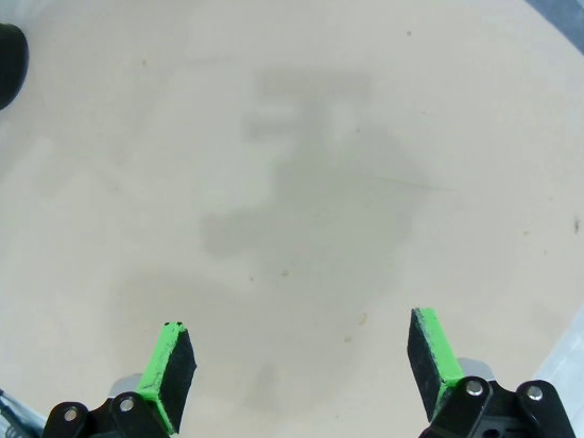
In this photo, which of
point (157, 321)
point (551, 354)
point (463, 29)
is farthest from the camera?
point (551, 354)

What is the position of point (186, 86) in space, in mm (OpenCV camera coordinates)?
(-77, -97, 263)

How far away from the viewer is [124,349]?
309 mm

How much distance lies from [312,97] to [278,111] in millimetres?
27

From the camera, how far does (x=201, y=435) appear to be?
0.335m

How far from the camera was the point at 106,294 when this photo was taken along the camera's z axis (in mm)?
297

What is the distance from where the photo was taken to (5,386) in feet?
1.050

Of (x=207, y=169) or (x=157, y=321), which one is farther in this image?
(x=157, y=321)

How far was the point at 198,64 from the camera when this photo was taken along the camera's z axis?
0.851 ft

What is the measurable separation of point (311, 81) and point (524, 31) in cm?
19.1

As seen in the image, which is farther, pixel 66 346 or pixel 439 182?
pixel 66 346

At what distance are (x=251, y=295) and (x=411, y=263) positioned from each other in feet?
0.430

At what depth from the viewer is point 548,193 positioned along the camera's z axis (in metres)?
0.290

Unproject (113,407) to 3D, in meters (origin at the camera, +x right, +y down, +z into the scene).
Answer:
(-0.047, 0.049, 0.085)

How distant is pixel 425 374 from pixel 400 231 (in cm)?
19.4

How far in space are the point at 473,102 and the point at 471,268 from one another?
0.455ft

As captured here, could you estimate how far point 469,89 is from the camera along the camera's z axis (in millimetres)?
269

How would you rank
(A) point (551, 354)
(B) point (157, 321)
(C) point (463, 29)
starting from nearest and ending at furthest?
(C) point (463, 29)
(B) point (157, 321)
(A) point (551, 354)

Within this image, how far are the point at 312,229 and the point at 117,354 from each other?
210 millimetres

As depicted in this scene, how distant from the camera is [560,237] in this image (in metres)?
0.300

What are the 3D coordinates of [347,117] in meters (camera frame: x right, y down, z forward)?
(0.040, -0.074, 0.272)

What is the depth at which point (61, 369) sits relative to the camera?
0.314 m

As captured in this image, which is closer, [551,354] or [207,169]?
[207,169]
